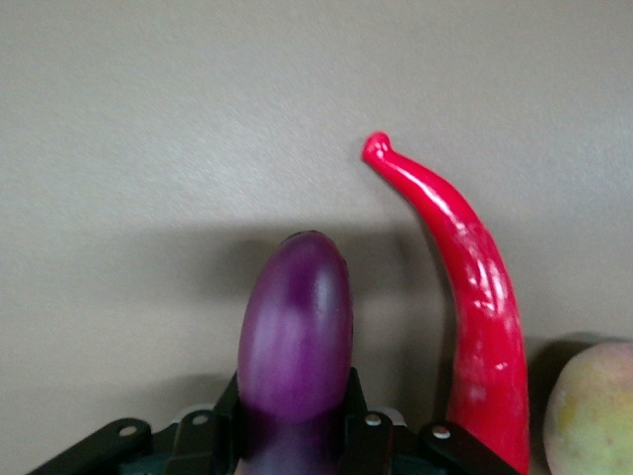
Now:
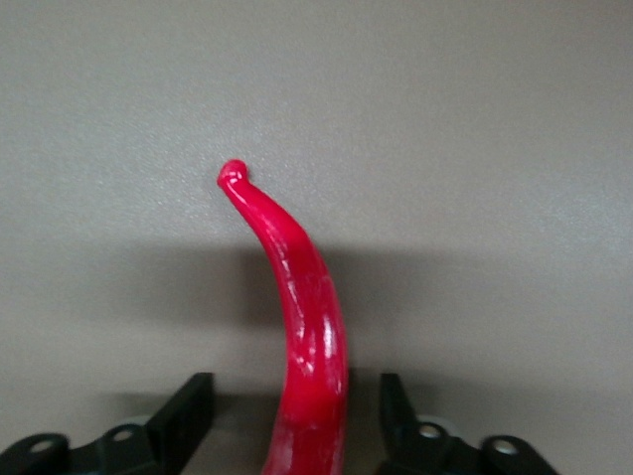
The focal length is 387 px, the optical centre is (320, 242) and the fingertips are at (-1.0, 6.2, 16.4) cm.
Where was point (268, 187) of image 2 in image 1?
[410, 153]
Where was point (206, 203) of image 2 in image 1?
[354, 177]
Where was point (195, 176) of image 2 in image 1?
[340, 152]
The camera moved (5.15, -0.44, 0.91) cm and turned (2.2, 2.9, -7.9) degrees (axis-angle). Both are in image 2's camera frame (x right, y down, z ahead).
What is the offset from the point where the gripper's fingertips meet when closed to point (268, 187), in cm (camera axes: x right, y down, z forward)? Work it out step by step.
In image 1: (410, 153)
Lens distortion: small
With the camera's turn undone = (410, 153) rotated by (-2.2, -2.9, 7.9) degrees = (399, 181)
Disparity in x = 399 - 268 = 131 px
Pixels from centre = 399 - 320 = 79 px
Depth = (focal length * move right - pixels from centre * move ahead) / disparity = (387 * 5.15 - 79 * 0.91) / 131 = (1993.05 - 71.89) / 131 = 1921.16 / 131 = 14.7 cm
Right of the camera = (x - centre x) * depth / focal length = (268 - 320) * 14.7 / 387 = -2.0 cm
Down from the camera = (y - centre y) * depth / focal length = (187 - 242) * 14.7 / 387 = -2.1 cm
Offset = (right, down, depth) - fingertips = (-2.0, -2.1, 14.7) - (-1.0, 6.2, 16.4) = (-1.0, -8.3, -1.7) cm
Between the fingers? no
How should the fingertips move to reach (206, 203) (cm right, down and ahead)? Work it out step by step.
In image 1: (354, 177)
Lens distortion: small
With the camera's turn undone = (354, 177) rotated by (-2.2, -2.9, 7.9) degrees = (342, 196)
Disparity in x = 342 - 206 = 136 px
Pixels from centre = 342 - 320 = 22 px
Depth = (focal length * move right - pixels from centre * move ahead) / disparity = (387 * 5.15 - 22 * 0.91) / 136 = (1993.05 - 20.02) / 136 = 1973.03 / 136 = 14.5 cm
Right of the camera = (x - centre x) * depth / focal length = (206 - 320) * 14.5 / 387 = -4.3 cm
Down from the camera = (y - centre y) * depth / focal length = (203 - 242) * 14.5 / 387 = -1.5 cm
Offset = (right, down, depth) - fingertips = (-4.3, -1.5, 14.5) - (-1.0, 6.2, 16.4) = (-3.3, -7.7, -1.9) cm
Between the fingers? no
